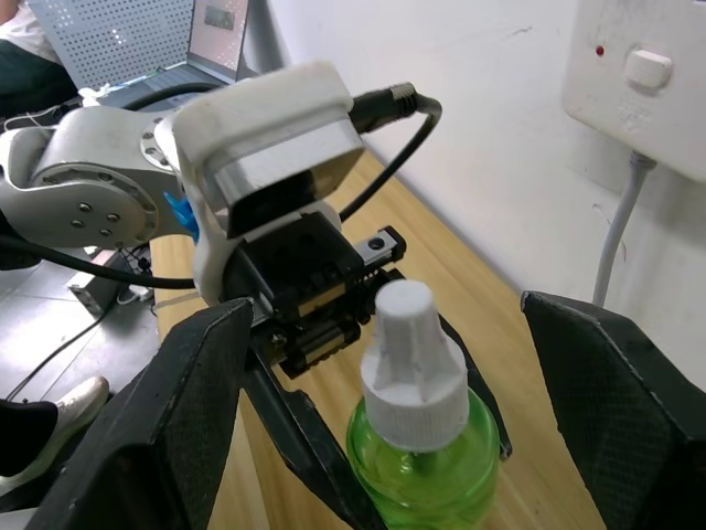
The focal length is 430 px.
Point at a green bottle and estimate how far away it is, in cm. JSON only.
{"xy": [423, 444], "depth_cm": 11.1}
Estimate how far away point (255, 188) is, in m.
0.103
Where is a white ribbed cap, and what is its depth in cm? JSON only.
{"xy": [413, 369], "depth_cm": 10.4}
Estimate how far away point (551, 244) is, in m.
0.323
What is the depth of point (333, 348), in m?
0.169
